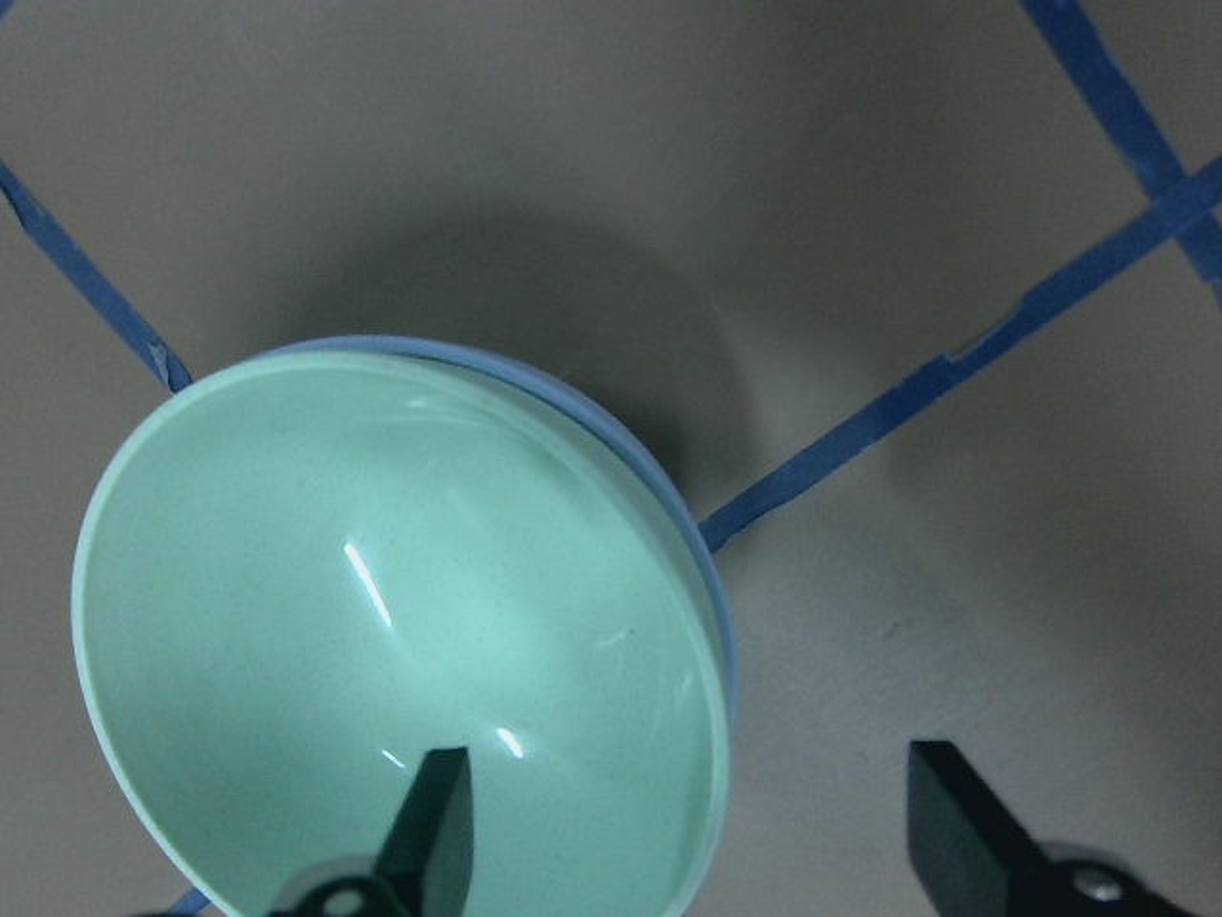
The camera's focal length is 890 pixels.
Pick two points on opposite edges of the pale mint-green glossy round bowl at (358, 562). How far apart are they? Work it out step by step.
True span ≈ 14.7 cm
Edges: (75, 630), (724, 630)
Apparent span = 724 − 75 = 649 px
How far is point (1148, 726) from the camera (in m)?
0.25
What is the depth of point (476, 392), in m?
0.17
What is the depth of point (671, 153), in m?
0.23
